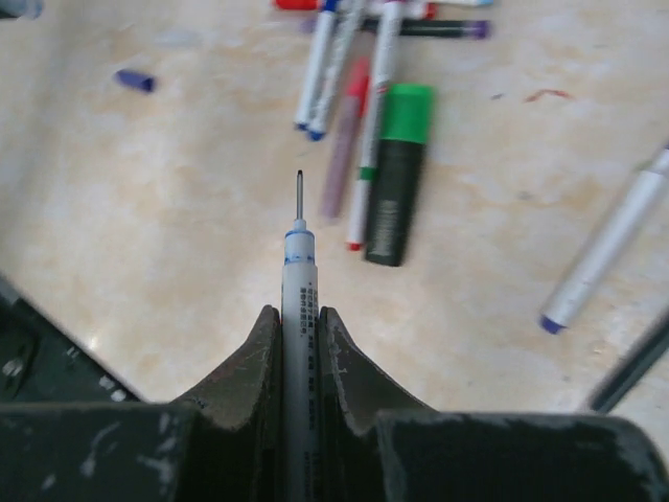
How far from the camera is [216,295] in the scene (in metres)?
0.328

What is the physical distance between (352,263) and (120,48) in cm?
25.8

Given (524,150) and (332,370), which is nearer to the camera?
(332,370)

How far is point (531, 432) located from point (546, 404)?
25.0 cm

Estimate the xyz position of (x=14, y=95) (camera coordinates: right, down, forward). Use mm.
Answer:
(-297, -144, 404)

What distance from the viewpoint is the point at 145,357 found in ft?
1.159

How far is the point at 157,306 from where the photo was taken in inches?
13.70

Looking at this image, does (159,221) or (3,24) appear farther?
(3,24)

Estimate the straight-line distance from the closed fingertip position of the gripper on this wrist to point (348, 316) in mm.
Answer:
145

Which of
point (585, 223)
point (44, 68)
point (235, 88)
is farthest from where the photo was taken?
point (44, 68)

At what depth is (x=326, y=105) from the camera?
10.99 inches

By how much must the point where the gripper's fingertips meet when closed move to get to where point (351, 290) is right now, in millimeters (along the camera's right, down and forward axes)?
(20, 4, 142)

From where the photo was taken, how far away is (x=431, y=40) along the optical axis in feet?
0.880

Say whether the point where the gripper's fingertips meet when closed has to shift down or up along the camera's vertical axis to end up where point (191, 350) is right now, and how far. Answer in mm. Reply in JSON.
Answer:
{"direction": "down", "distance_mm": 54}

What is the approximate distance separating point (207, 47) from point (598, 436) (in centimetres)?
35.1

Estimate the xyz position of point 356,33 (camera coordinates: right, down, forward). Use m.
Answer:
(0.014, -0.133, 0.277)

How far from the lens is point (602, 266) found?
0.232 m

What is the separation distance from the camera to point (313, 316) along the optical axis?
0.425ft

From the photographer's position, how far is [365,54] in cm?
27.9

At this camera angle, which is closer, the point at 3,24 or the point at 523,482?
the point at 523,482

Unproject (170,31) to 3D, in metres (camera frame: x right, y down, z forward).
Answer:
(-0.124, -0.166, 0.336)

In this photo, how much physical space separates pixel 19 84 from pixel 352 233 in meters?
0.353

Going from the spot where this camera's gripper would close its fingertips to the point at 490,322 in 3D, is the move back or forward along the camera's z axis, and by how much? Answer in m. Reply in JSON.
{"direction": "forward", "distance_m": 0.112}

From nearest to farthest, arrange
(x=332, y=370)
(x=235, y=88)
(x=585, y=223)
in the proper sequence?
(x=332, y=370) < (x=585, y=223) < (x=235, y=88)

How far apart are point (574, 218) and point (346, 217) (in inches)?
5.08

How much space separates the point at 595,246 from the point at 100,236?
1.164ft

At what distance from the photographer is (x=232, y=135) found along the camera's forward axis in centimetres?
31.9
